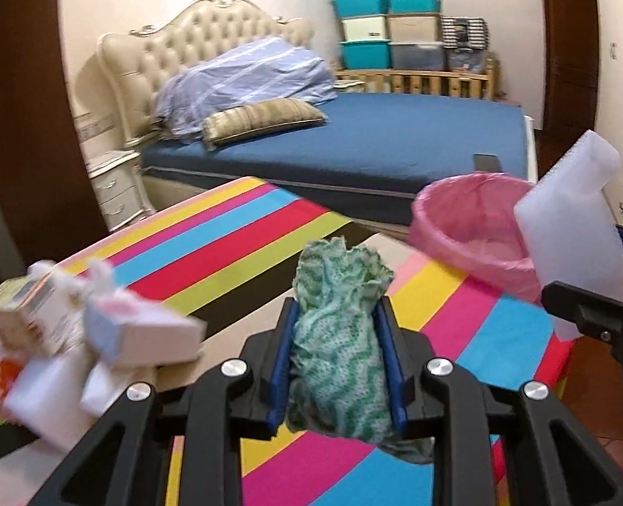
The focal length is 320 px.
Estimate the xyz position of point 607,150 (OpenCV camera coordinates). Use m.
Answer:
(0.143, -0.047, 0.101)

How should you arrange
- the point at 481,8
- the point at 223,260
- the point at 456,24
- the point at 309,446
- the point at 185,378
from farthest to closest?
the point at 481,8
the point at 456,24
the point at 223,260
the point at 185,378
the point at 309,446

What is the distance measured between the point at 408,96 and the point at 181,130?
1538mm

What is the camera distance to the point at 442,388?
0.069 m

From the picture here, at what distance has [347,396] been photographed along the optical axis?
7.8 centimetres

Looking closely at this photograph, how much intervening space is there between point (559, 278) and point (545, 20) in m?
4.011

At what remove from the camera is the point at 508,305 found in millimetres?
266

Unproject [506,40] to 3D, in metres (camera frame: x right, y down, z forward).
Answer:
(2.182, -2.391, 2.574)

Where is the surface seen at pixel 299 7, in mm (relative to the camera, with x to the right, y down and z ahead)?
(-172, -2379, 2487)

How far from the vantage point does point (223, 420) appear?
6.1 cm

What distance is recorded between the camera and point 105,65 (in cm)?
134.9

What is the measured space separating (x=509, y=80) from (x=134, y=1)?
3798 mm

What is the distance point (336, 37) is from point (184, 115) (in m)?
2.473

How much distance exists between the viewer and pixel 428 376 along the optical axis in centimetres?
7.2

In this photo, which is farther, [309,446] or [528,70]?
[528,70]

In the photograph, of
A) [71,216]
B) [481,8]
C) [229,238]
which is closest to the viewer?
[229,238]

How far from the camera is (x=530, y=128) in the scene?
1.568 meters

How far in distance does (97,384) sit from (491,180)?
54.6 centimetres

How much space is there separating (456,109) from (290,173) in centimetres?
111.5

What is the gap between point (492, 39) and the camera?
8.753 feet

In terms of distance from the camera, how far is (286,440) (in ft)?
0.643

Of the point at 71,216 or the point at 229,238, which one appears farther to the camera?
the point at 71,216

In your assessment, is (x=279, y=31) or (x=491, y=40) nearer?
(x=279, y=31)
